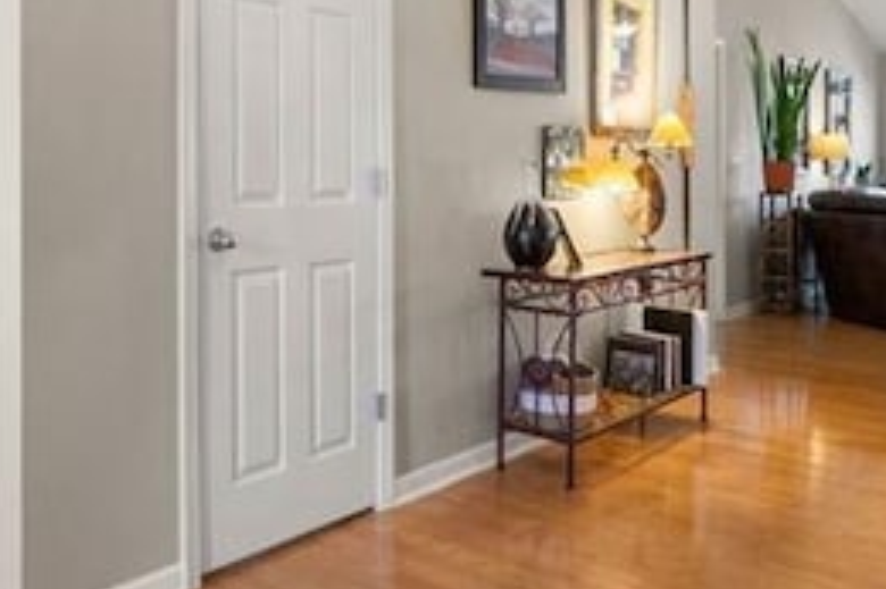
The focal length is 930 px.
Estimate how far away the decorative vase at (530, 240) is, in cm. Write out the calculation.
Endpoints: (530, 200), (530, 271)
Real span ~ 25.1 cm
Span in the image = 271 - 200 = 71 px
Depth = focal length * real span / span in the image = 930 * 25.1 / 71 = 328.8 cm
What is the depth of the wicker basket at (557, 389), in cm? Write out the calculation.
Endpoints: (516, 390), (598, 390)
Real span ~ 29.7 cm
Span in the image = 598 - 516 = 82 px
Depth = focal length * real span / span in the image = 930 * 29.7 / 82 = 336.8 cm
